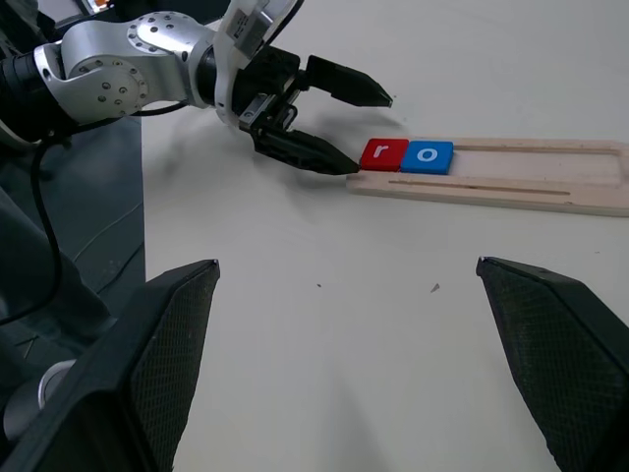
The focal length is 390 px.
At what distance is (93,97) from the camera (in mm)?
294

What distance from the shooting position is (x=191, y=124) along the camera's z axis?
1.343ft

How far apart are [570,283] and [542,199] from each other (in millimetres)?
182

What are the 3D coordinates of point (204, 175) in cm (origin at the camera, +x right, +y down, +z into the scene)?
(-9.3, -5.4, 34.6)

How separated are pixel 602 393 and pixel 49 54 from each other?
36.6 cm

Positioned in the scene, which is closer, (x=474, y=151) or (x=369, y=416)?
(x=369, y=416)

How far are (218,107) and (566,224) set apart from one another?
0.24 metres

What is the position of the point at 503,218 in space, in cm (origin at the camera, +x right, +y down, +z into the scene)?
(11.8, -1.1, 23.4)

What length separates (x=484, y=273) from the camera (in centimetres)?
10.3

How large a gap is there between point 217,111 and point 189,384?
0.25 m

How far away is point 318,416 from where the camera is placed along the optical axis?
190mm

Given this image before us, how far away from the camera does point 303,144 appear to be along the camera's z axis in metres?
0.27

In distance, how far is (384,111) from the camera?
13.07 inches

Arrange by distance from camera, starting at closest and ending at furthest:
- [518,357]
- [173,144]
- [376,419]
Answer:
[518,357] → [376,419] → [173,144]

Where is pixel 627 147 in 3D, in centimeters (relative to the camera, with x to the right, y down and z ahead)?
(20.2, -5.7, 24.3)

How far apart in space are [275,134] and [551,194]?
18.2 centimetres

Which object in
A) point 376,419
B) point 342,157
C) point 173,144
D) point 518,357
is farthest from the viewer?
point 173,144

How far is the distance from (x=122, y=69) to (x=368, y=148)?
19.4 centimetres

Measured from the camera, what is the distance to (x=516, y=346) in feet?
0.28

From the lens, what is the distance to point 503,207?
0.24m

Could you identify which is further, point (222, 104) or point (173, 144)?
point (173, 144)

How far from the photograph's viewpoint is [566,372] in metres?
0.07

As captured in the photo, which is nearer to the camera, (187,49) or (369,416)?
(369,416)
